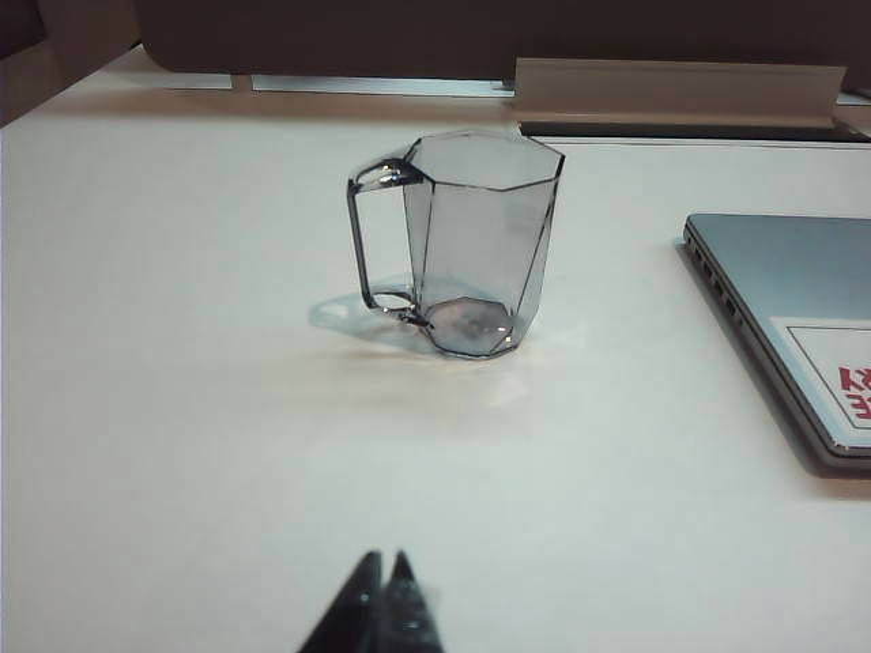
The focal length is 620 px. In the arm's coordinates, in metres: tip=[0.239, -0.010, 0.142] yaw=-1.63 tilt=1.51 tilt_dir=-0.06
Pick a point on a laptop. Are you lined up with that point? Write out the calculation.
Laptop: pixel (795, 319)
Where the gripper would land, going straight down: below the image
Gap right in the image ≈ 0.197 m
Gap up in the image ≈ 0.234 m
Image right, in the arm's axes = (cos(yaw), sin(yaw)) = (cos(-1.63), sin(-1.63)) = (-0.059, -0.998)
Image up, in the arm's axes = (-sin(yaw), cos(yaw)) = (0.998, -0.059)
Move = gap right · image right + gap up · image up = 0.197 · (-0.059, -0.998) + 0.234 · (0.998, -0.059) = (0.222, -0.210) m
New position = tip + move = (0.239, -0.010) + (0.222, -0.210) = (0.461, -0.220) m
Distance to move = √(0.222² + (-0.210)²) = 0.306 m
Lined up (within 0.02 m)? 0.306 ≥ 0.02, so no
